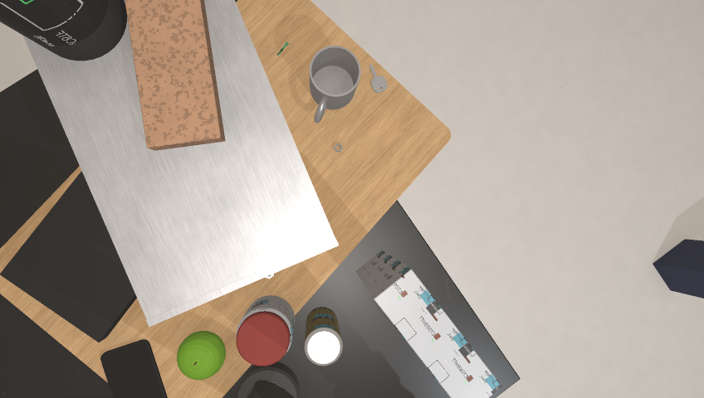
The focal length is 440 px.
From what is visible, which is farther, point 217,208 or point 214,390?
point 214,390

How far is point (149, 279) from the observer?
43.1 centimetres

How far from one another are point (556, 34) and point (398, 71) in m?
0.60

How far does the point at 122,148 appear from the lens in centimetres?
43.1

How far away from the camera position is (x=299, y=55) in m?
0.75

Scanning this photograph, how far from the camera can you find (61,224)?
683mm

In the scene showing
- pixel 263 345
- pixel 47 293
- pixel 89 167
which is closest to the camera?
pixel 89 167

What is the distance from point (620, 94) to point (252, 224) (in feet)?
5.42

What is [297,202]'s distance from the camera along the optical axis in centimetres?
44.5

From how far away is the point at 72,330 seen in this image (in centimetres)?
70.8

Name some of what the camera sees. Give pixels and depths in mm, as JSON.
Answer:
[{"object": "jar", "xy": [266, 331], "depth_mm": 623}, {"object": "mug", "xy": [333, 78], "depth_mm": 747}, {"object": "box", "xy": [75, 265], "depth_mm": 684}]

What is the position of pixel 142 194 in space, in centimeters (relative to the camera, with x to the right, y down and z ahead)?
(-20.4, -0.4, 43.2)

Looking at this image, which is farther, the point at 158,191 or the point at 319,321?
the point at 319,321

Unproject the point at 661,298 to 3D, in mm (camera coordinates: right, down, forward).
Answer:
(1134, 364, 1625)

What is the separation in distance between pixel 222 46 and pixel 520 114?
53.91 inches

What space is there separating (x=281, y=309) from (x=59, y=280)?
347mm

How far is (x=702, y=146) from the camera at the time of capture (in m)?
1.65

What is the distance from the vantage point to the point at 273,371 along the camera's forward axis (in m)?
0.70
